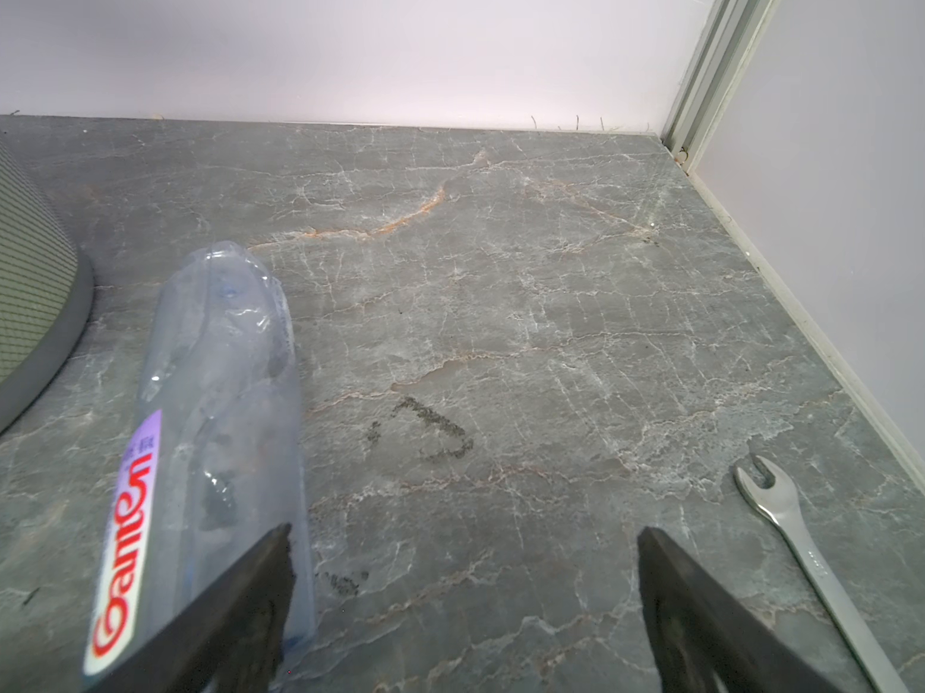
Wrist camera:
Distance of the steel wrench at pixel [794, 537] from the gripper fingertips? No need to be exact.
0.16 m
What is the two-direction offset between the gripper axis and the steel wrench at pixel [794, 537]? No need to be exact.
right by 0.13 m / down by 0.06 m
